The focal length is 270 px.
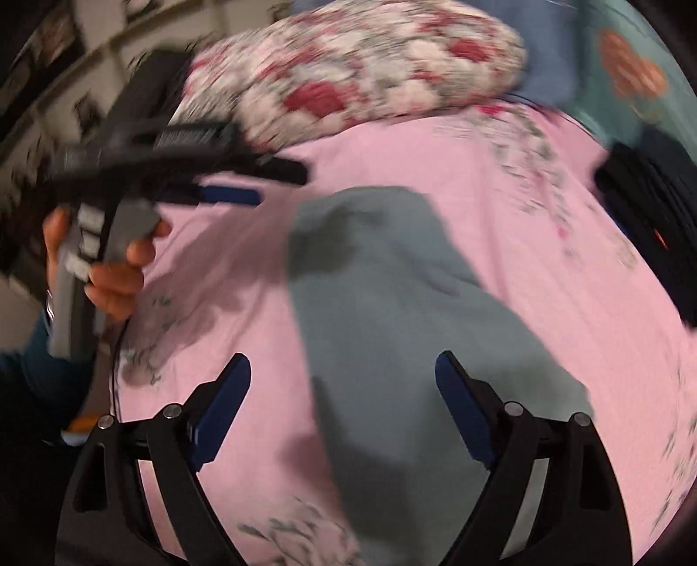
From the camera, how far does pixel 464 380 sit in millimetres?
95

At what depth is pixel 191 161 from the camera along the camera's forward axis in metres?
0.106

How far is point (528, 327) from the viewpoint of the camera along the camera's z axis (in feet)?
0.569

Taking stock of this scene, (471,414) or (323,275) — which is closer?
(471,414)

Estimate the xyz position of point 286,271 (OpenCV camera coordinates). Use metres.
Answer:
(-0.051, -0.011, 0.232)

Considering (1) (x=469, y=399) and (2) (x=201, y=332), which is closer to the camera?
(1) (x=469, y=399)

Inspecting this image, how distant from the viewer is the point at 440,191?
0.275 meters

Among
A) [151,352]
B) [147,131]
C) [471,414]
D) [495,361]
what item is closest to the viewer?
[471,414]

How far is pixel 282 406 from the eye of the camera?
0.575 ft

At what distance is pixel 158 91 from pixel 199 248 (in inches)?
7.51

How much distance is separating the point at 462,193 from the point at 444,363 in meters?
0.224

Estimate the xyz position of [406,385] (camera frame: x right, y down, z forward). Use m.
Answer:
(0.043, 0.070, 0.173)

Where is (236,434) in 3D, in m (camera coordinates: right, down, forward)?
(-0.078, 0.109, 0.161)

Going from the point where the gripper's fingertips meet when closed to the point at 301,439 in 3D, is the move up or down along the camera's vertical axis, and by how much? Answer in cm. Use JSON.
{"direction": "down", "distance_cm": 7.1}

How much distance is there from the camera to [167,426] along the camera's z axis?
62 mm

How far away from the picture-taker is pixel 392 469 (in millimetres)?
143

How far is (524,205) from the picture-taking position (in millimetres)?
244

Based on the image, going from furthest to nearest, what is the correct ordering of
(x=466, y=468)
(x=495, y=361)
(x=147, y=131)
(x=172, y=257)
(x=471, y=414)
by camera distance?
(x=172, y=257) → (x=495, y=361) → (x=466, y=468) → (x=147, y=131) → (x=471, y=414)

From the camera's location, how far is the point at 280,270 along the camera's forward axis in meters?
0.245

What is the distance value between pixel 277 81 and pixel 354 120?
4.90 inches

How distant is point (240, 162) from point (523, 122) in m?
0.420

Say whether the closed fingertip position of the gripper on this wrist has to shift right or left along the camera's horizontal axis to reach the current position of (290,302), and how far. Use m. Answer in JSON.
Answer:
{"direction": "left", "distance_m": 0.046}

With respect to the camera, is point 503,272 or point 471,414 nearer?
point 471,414

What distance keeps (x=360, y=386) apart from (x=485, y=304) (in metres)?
0.115

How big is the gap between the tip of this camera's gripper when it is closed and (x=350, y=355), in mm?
61

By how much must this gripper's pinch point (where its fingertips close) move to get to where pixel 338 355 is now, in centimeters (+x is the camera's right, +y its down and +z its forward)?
(-0.6, 1.5, 6.0)

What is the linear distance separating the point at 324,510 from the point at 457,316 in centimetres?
17.3
